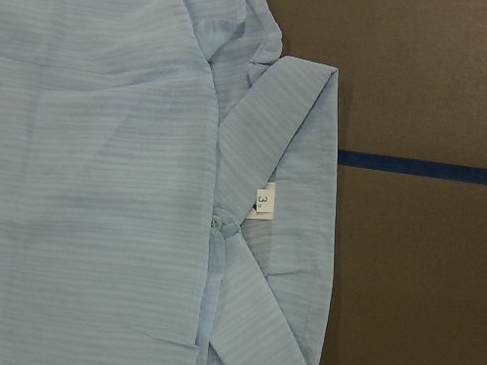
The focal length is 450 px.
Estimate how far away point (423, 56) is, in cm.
29.2
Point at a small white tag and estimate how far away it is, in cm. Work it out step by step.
Location: (264, 196)
Opposite edges: (259, 218), (261, 189)
Apparent size = sqrt((261 - 259)^2 + (218 - 189)^2) = 29 px
True size: about 2.0 cm
Depth = focal length * true size / apparent size = 450 * 2.0 / 29 = 31.0 cm
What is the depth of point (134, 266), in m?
0.32
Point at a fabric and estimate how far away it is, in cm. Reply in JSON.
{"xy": [135, 311], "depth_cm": 31.2}
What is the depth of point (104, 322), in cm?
31.4
